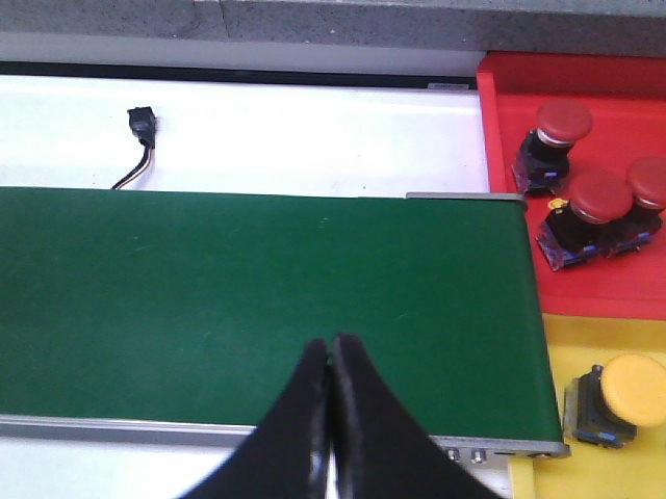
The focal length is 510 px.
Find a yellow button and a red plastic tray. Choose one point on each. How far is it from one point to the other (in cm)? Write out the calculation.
Yellow button: pixel (632, 378), depth ~ 26.6 cm
Red plastic tray: pixel (622, 88), depth ~ 45.4 cm
Gap in the image plane ~ 22.8 cm
Depth gap = 45.4 - 26.6 = 18.8 cm
Total distance = sqrt(gap in the image plane**2 + depth gap**2) = sqrt(22.8**2 + 18.8**2) = 29.6 cm
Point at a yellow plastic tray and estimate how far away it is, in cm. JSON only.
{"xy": [597, 472], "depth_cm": 31.1}
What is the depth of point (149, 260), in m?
0.318
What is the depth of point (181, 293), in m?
0.307
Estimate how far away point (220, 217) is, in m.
0.332
